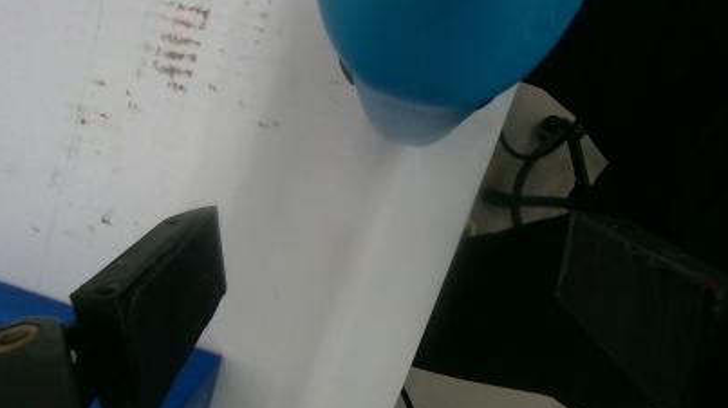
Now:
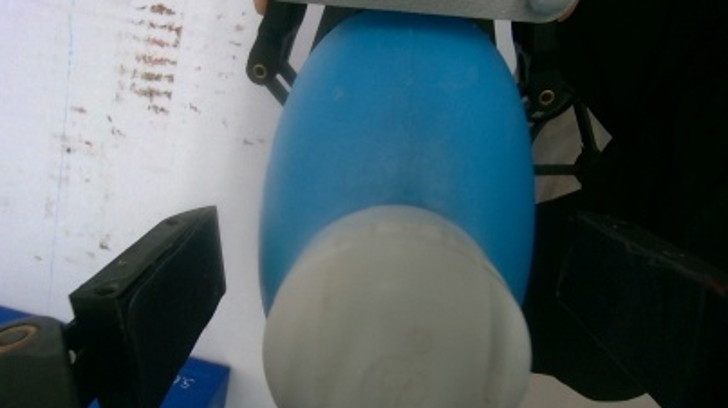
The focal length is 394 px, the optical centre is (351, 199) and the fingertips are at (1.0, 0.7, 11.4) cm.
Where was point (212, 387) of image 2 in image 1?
[201, 373]
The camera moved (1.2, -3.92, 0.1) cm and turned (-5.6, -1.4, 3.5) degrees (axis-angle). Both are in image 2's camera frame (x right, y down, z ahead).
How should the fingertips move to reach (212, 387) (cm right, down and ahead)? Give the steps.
Match in image 1: (201, 373)
Lens distortion: small
Corrected for the turn = (201, 373) rotated by (5.6, 1.4, -3.5) degrees = (227, 336)
Disparity in y = 336 - 387 = -51 px
Pixels from centre = 336 - 199 = 137 px
Depth = (focal length * move down - pixels from centre * move ahead) / disparity = (394 * (-3.92) - 137 * 0.1) / (-51) = (-1544.48 - 13.7) / (-51) = -1558.18 / (-51) = 30.6 cm
Right of the camera = (x - centre x) * depth / focal length = (212 - 351) * 30.6 / 394 = -10.8 cm
Down from the camera = (y - centre y) * depth / focal length = (387 - 199) * 30.6 / 394 = 14.6 cm
From the fingertips = (right, down, depth) - fingertips = (-10.8, 14.6, 30.6) - (1.0, 0.7, 11.4) = (-11.8, 13.9, 19.2) cm
Is that point where the fingertips would close? no
